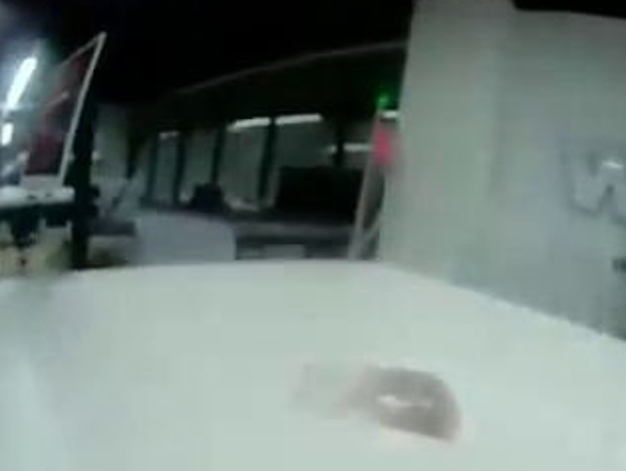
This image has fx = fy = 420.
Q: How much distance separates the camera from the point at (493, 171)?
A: 2.301 m.
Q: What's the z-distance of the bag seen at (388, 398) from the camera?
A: 0.328 m.
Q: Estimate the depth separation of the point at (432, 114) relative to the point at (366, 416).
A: 2.270 m.
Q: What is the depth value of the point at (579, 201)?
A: 1.963 m.
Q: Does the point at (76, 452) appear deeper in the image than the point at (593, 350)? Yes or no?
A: No.
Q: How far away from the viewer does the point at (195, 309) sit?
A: 0.517 m.
